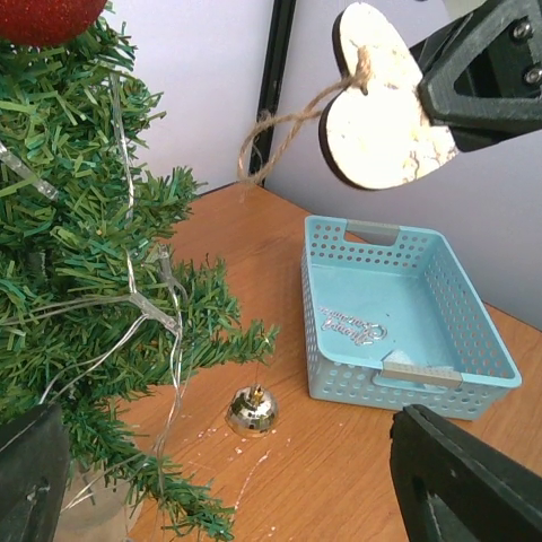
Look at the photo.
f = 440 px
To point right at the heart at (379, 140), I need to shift 57 mm to the right and 47 mm up.
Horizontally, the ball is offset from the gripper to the left.
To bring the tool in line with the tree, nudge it left.
